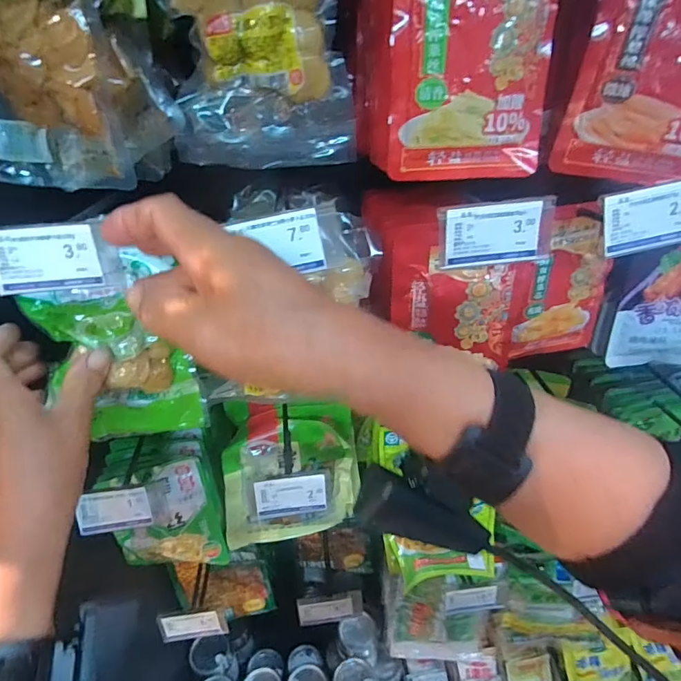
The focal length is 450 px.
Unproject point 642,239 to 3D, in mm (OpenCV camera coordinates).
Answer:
(209, -70, 313)

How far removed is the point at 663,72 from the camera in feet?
1.02

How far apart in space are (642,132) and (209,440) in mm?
529

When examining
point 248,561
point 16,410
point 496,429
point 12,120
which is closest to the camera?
point 496,429

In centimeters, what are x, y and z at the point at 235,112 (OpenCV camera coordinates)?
(-7.7, -16.8, 33.2)

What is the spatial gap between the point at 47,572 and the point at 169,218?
0.23 metres

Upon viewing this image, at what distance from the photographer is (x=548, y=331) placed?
0.47 meters

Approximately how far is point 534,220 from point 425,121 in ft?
0.35

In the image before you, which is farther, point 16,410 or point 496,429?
point 16,410

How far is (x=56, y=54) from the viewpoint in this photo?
0.967 ft

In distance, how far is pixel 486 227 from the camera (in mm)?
307

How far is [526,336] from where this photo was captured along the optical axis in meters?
0.46

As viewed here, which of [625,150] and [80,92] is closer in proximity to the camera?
[80,92]

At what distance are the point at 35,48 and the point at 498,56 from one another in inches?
12.07

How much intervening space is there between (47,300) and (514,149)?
0.38 m

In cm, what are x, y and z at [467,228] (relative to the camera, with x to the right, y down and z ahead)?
(8.6, -7.6, 30.7)

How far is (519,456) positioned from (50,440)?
0.28 m

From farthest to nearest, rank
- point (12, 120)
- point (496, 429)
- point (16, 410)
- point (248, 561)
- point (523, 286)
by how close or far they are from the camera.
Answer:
1. point (248, 561)
2. point (523, 286)
3. point (12, 120)
4. point (16, 410)
5. point (496, 429)

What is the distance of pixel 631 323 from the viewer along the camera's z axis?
0.49 meters

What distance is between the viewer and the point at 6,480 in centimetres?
27.8

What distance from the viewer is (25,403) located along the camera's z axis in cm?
30.1

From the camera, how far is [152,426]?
390mm

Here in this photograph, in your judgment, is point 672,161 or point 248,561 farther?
point 248,561
